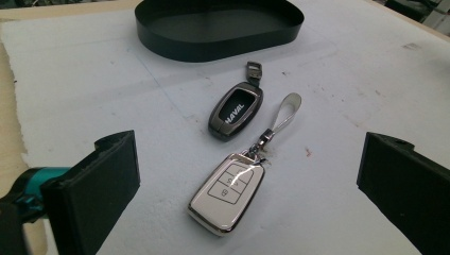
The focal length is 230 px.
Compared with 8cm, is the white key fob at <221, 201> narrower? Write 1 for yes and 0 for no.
1
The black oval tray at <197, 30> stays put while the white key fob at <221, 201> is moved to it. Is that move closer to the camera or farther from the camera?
farther
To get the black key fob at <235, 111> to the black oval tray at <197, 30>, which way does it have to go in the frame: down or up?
up
